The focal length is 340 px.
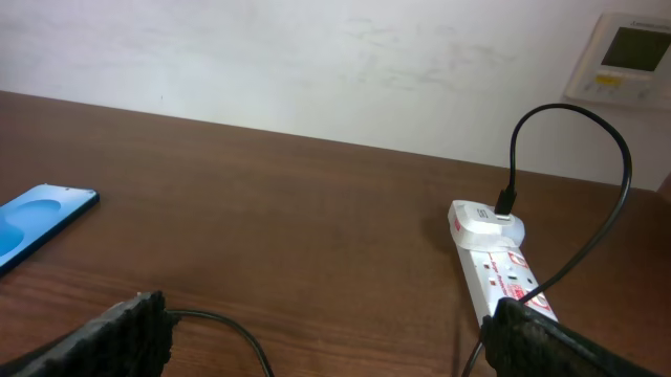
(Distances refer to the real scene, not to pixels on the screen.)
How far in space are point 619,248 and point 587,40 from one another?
311mm

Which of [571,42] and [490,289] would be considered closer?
[490,289]

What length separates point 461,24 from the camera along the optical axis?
516mm

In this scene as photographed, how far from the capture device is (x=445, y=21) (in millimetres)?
515

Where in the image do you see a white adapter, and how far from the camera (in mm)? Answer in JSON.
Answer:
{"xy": [481, 219], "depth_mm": 352}

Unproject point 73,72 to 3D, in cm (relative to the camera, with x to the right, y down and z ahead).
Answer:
(-46.7, -20.7, 60.9)

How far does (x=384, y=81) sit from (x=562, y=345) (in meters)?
0.541

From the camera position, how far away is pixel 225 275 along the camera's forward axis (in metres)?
0.320

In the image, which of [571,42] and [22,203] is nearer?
[22,203]

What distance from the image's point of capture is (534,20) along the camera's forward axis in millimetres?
504

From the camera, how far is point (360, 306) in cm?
30.9

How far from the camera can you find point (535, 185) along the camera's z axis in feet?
1.890

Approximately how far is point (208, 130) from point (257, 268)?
35.3 centimetres

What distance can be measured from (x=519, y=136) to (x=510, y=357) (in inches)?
23.38

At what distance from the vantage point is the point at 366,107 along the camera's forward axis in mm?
593

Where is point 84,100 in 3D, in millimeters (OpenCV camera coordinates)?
(-466, -164, 633)

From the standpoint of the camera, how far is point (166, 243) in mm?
347

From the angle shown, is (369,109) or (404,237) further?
(369,109)
